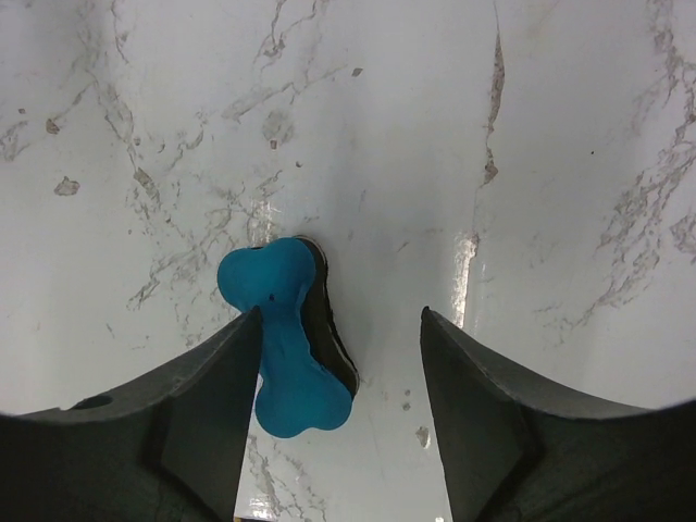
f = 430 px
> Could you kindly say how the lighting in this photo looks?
Rather dim, with some glare
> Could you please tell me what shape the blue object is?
The blue object is shaped like a bone.
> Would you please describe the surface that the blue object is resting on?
It is resting on a white, marble-patterned surface with grey and brown veins.
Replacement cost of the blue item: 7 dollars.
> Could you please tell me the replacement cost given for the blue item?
7 dollars
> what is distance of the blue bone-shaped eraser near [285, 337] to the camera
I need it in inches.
around 5.9 inches
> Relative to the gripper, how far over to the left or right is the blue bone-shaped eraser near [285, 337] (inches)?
left: 0.8 inches
